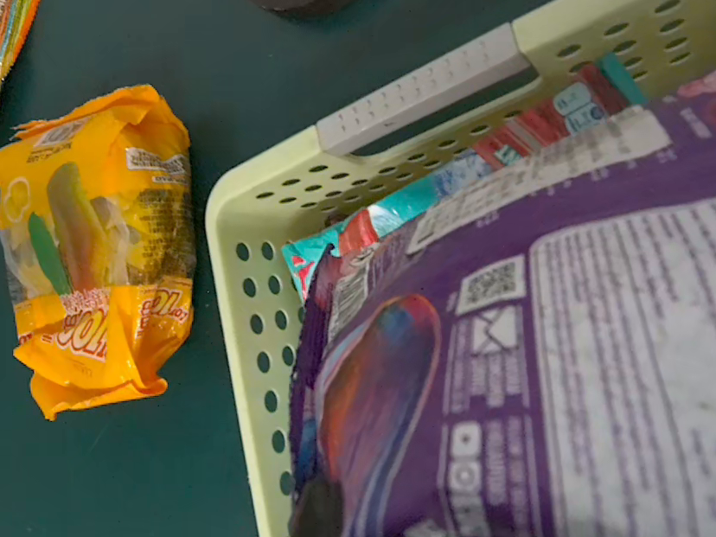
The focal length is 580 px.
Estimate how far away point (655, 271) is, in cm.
9.4
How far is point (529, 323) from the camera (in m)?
0.095
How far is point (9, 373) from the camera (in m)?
0.465
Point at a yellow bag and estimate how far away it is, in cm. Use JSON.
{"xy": [94, 173], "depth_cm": 33.6}
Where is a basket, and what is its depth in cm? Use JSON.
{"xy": [676, 11], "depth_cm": 17.6}
